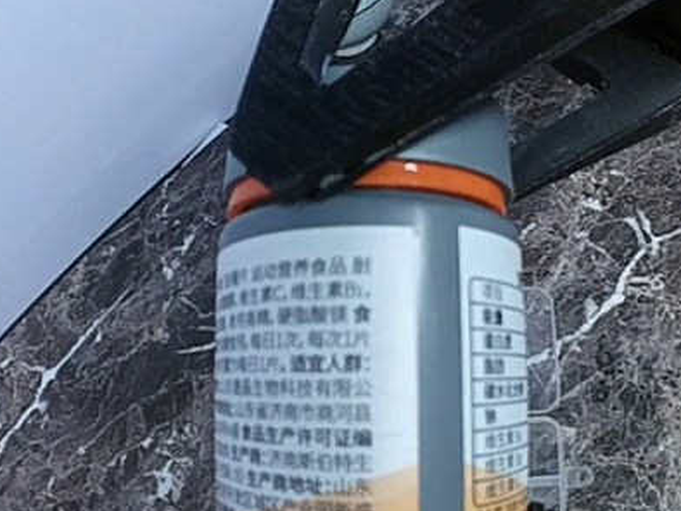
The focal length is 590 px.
what is distance of the point at (407, 87) to the camera
I'd say 7.1 cm.
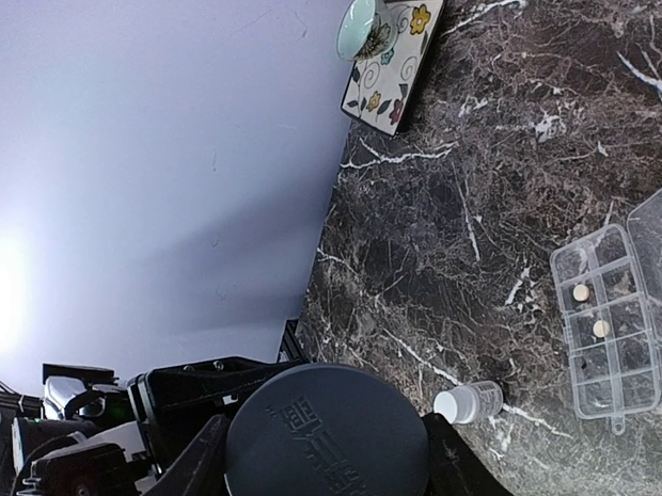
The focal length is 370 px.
what is distance of the point at (238, 81) to the camera
I'd say 57.8 cm.
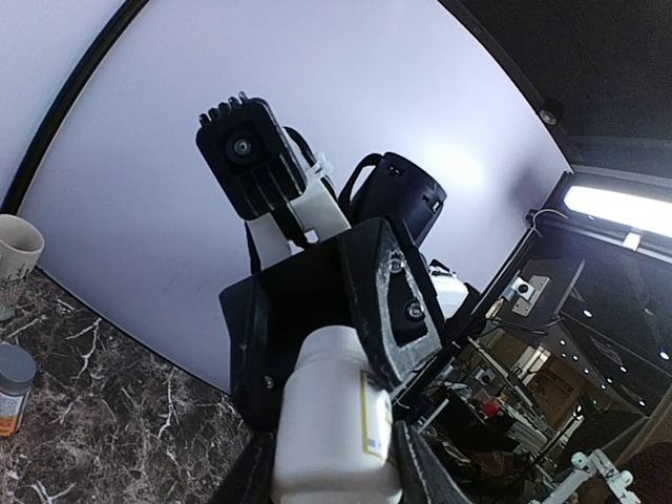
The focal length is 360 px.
what is distance of the point at (596, 25) to the camera
I'd say 177.2 cm.
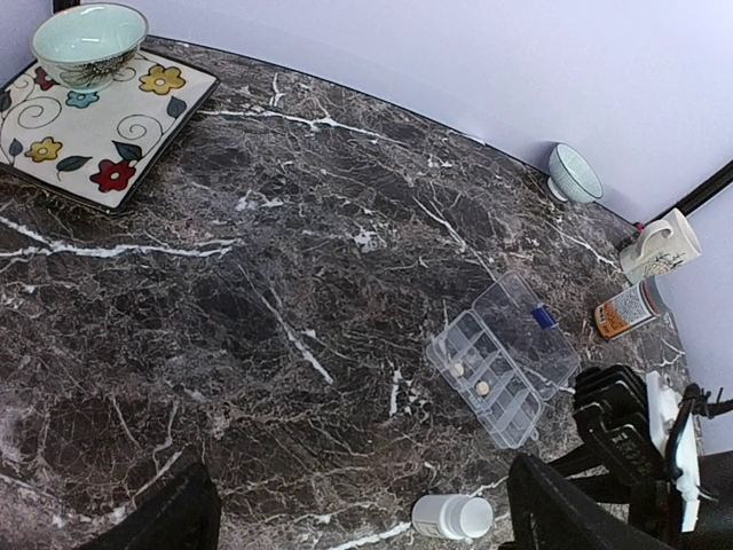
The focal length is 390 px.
what is distance of the point at (646, 130) to the camera
I'd say 53.7 cm.
